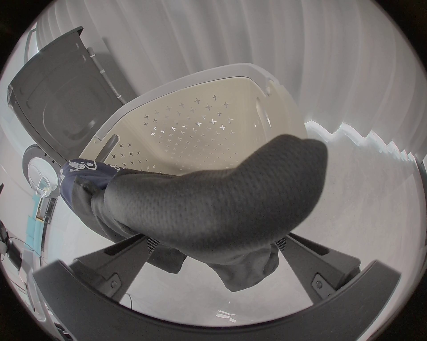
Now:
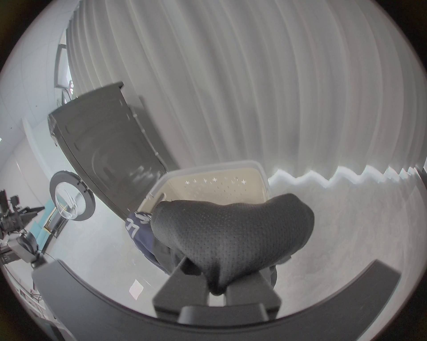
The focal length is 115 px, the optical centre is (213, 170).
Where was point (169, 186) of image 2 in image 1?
[125, 125]
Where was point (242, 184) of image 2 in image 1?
[224, 108]
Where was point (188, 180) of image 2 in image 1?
[149, 112]
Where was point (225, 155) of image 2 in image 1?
hidden
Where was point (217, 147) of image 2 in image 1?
hidden
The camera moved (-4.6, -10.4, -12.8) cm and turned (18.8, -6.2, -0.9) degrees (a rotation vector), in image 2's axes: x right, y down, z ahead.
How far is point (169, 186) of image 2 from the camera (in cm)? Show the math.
Match in image 1: (125, 125)
Lens distortion: too large to triangulate
Estimated depth ≈ 46.1 cm
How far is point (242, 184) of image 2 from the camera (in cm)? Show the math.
Match in image 1: (224, 108)
Lens distortion: too large to triangulate
Estimated depth ≈ 39.7 cm
